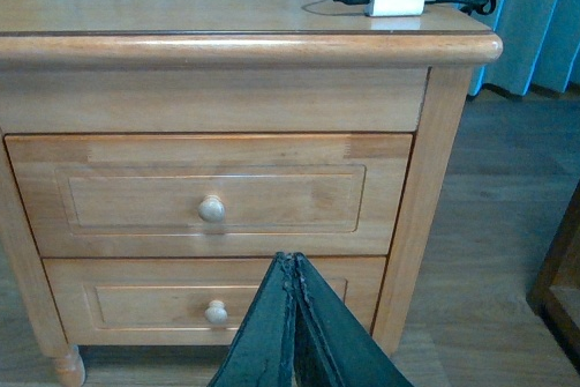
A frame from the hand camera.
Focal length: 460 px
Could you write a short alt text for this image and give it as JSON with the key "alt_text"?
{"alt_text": "Light wooden nightstand with two closed drawers and round knobs, seen from the front on a grey wood-look floor"}
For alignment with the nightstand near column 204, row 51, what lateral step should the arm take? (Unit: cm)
left 3.7 cm
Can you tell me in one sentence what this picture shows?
A light wooden cabinet with two closed drawers, each with a round knob, stands on a grey wood-look floor, with a white object and a black cable on top and a dark pointed shape in the foreground.
